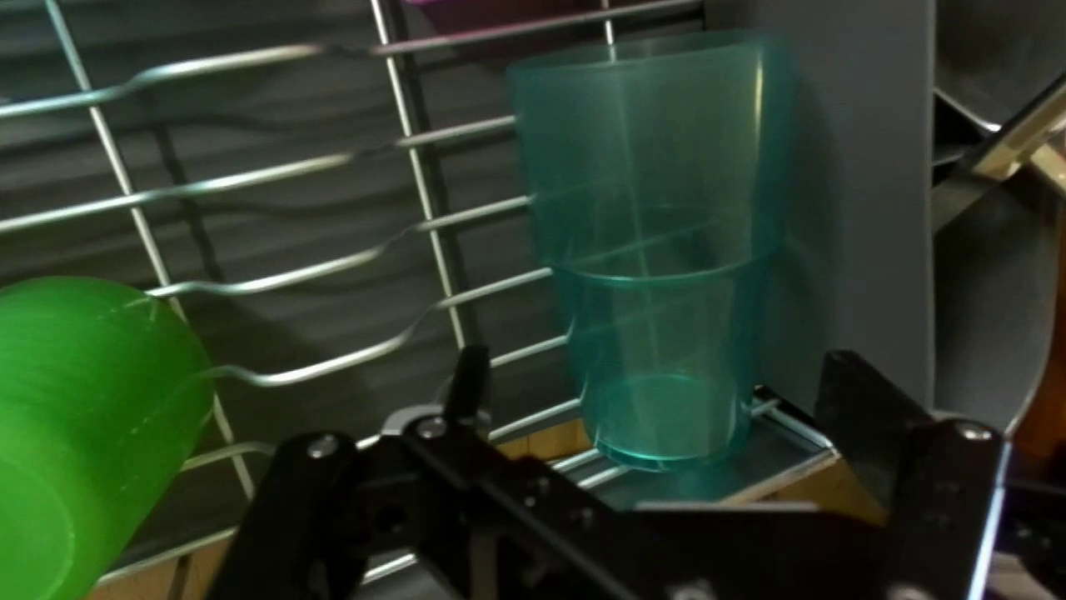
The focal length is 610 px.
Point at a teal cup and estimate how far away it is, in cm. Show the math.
Position in the image: (658, 250)
Edges: (550, 269), (780, 237)
Size in the image = sqrt((780 - 550)^2 + (269 - 237)^2) = 232 px
Real size ≈ 7.4 cm
Distance = focal length * real size / size in the image = 610 * 7.4 / 232 = 19.5 cm
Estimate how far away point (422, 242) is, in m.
0.245
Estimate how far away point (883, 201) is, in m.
0.185
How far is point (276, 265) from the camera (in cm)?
23.0
